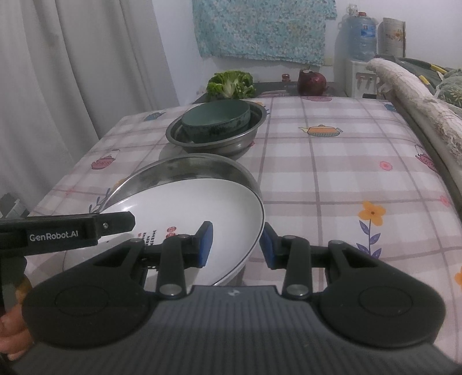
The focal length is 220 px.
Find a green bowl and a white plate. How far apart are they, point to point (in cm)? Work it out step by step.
Green bowl: pixel (210, 121), depth ≈ 32.0 cm
White plate: pixel (177, 207), depth ≈ 19.8 cm
Gap across the image ≈ 11.4 cm
Depth gap = 32.0 - 19.8 = 12.2 cm
Straight-line distance = √(gap across the image² + depth gap²) = √(11.4² + 12.2²) = 16.7 cm
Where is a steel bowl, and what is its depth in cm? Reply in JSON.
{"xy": [230, 146], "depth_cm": 30.6}
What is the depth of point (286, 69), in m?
1.83
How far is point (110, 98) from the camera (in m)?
1.31
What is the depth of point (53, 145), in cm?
93.6
